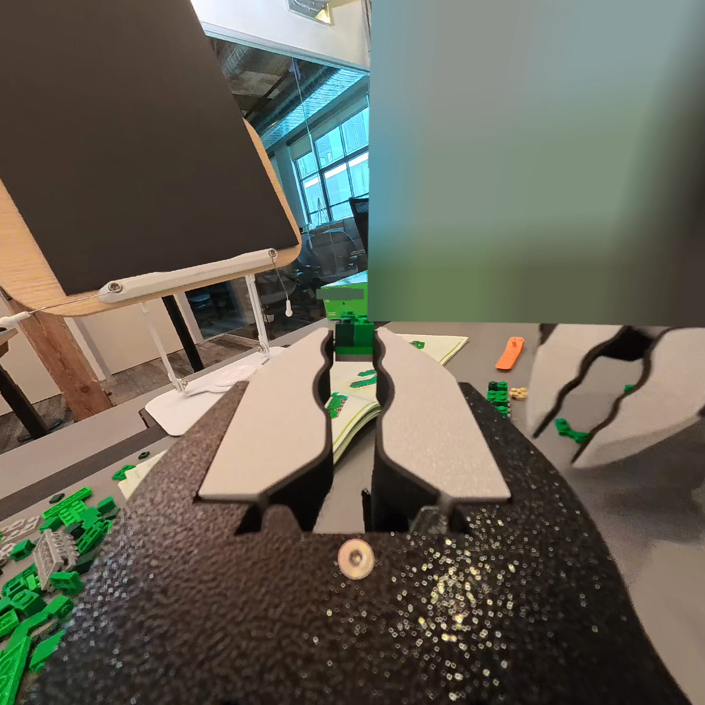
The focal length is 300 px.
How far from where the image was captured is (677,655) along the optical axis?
0.364 ft

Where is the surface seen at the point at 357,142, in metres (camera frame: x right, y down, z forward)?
(0.085, -3.391, 4.806)

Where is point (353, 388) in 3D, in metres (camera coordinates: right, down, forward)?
(0.001, 0.042, 0.349)

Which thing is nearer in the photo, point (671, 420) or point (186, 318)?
point (671, 420)

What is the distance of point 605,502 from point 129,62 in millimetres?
631

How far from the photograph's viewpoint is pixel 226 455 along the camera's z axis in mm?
71

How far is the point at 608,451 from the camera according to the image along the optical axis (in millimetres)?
152

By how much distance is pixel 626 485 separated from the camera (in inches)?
6.92

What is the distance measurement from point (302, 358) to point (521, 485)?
7.4 cm

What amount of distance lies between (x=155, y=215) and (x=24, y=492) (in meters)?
0.319

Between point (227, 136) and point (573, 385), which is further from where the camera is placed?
point (227, 136)

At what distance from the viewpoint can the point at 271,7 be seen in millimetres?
2411

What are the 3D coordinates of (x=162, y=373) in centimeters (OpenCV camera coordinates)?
(-182.3, 20.6, 284.3)

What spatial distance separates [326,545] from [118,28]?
59.1 cm

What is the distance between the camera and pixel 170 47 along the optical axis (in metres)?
0.392

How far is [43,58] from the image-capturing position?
0.311 metres

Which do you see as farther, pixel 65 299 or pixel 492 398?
pixel 65 299

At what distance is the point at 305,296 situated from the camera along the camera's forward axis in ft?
12.019

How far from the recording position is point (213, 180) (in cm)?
39.9

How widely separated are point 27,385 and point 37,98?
361.9 cm

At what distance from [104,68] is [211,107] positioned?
4.54 inches

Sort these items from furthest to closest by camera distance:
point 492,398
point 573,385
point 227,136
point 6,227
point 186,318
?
1. point 186,318
2. point 227,136
3. point 6,227
4. point 492,398
5. point 573,385

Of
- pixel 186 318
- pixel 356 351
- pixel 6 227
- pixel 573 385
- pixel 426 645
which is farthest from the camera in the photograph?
pixel 186 318
